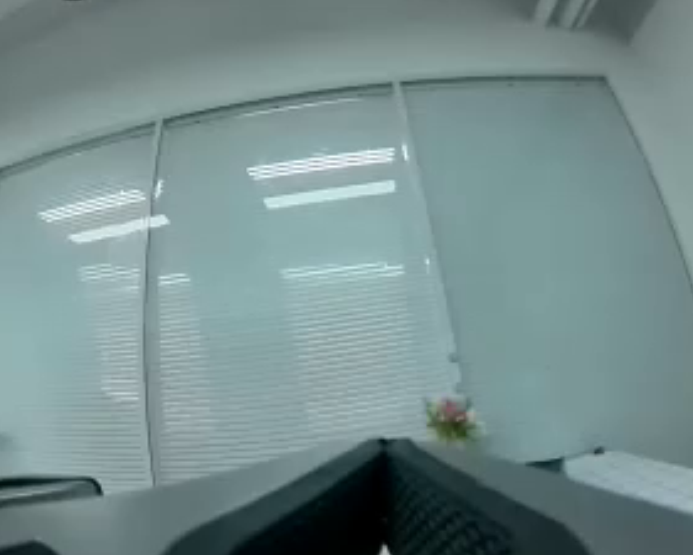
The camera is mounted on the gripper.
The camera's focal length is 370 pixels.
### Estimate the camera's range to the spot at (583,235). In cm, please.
126.8 cm or so.

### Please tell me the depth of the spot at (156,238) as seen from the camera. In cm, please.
The spot at (156,238) sits about 139.1 cm away.

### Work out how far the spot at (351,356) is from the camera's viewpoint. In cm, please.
Depth: 122.7 cm.

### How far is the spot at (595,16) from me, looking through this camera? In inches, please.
It's about 61.8 in away.

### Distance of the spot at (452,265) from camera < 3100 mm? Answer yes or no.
Yes

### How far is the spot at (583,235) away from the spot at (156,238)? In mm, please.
Just about 1672 mm.

